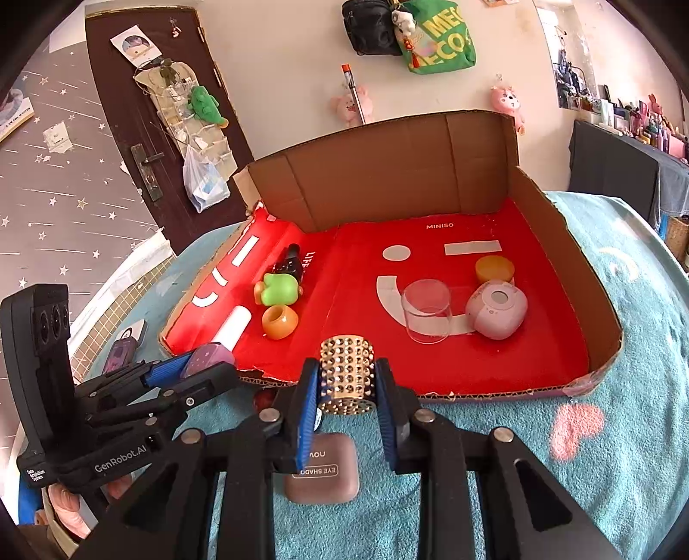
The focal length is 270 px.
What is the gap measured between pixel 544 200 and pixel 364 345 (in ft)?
0.642

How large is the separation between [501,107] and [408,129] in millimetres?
1071

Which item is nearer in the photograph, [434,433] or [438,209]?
[434,433]

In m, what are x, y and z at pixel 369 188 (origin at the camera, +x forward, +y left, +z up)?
(0.322, -0.031, 0.145)

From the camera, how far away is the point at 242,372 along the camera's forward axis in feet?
0.648

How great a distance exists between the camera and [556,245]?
0.158 metres

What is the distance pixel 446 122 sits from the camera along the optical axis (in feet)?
0.768

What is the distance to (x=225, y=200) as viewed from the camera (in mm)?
1153

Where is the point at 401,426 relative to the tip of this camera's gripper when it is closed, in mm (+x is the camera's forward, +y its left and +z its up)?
(-55, -16, -3)

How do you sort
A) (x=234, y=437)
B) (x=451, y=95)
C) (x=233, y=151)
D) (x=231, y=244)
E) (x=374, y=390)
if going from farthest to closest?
(x=233, y=151), (x=451, y=95), (x=231, y=244), (x=374, y=390), (x=234, y=437)

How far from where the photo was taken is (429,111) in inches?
38.56

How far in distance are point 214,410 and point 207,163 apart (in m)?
1.078

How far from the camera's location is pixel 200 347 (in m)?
0.168

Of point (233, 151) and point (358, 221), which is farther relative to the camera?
point (233, 151)

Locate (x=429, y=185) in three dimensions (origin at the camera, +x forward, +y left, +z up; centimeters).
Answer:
(29.8, -10.5, 14.3)

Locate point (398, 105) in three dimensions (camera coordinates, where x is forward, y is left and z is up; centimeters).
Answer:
(99.1, -25.4, 92.3)

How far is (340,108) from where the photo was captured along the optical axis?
101.3 centimetres

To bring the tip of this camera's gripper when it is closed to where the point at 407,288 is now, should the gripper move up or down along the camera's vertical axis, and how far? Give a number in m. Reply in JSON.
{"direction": "up", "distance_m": 0.045}

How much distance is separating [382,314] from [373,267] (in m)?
0.070

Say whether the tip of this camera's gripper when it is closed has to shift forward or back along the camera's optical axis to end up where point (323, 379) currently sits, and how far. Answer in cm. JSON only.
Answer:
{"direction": "back", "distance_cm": 2.1}

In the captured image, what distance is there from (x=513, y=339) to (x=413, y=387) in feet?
0.282

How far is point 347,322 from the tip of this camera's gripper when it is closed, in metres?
0.108

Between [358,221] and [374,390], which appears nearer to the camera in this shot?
[374,390]

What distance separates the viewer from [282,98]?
41.70 inches

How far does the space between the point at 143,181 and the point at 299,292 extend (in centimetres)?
94.8

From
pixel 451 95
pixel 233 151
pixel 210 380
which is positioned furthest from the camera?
pixel 233 151

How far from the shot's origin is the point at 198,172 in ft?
2.939
